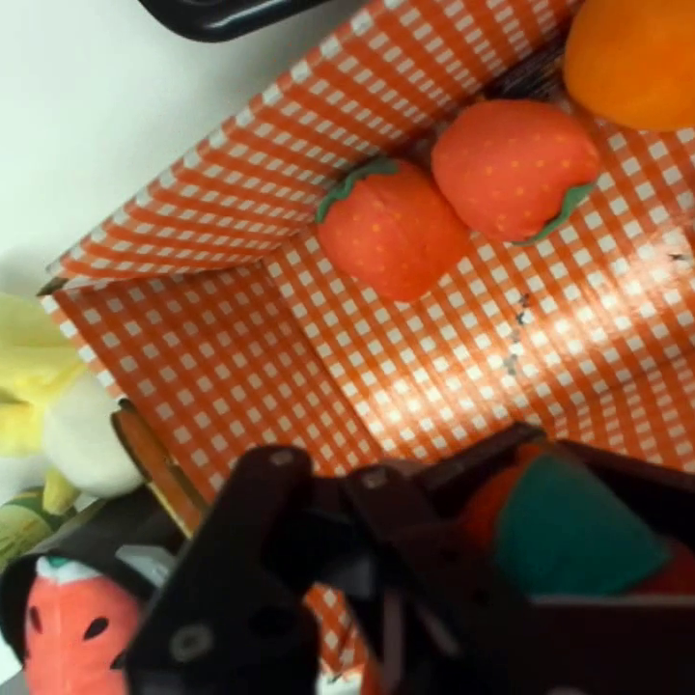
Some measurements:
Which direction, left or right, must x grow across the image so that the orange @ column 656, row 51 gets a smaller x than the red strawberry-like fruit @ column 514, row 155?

left

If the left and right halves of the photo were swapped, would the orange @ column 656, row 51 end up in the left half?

yes

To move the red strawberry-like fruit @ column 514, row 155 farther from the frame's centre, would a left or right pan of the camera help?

left

